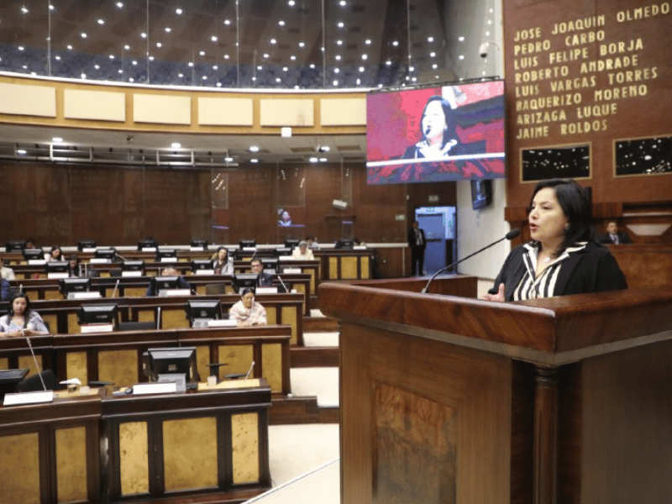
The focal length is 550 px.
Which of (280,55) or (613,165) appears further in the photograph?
(280,55)

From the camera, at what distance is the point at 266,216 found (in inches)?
499

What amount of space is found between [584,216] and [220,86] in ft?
30.3

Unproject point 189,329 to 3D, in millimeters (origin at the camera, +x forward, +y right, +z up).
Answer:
(4906, -1304, -691)

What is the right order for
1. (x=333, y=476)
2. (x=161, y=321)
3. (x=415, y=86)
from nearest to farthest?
(x=333, y=476) < (x=161, y=321) < (x=415, y=86)

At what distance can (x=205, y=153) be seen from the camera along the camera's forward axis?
12.5 metres

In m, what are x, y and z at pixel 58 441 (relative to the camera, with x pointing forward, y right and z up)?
(3.39, -1.71, -1.16)

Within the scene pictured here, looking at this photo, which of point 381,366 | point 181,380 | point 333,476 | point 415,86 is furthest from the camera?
point 415,86

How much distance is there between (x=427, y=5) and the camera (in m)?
9.73

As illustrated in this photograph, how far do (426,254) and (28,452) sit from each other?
438 inches

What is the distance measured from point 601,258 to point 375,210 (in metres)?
11.3

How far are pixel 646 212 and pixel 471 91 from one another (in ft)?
8.97

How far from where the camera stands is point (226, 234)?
12625 millimetres

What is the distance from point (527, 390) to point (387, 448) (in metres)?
0.32

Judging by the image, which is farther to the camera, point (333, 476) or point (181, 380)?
point (181, 380)

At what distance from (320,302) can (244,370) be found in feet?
13.4

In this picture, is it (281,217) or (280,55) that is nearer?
(280,55)

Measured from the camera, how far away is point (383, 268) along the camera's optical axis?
12055 mm

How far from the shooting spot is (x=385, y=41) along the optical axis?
9867 millimetres

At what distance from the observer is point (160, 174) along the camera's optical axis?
12.6m

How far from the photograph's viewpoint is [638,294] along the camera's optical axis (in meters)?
0.82

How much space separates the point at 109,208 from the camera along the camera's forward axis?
1230 centimetres

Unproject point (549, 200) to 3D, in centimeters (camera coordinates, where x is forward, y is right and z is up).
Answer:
(135, 52, 13)
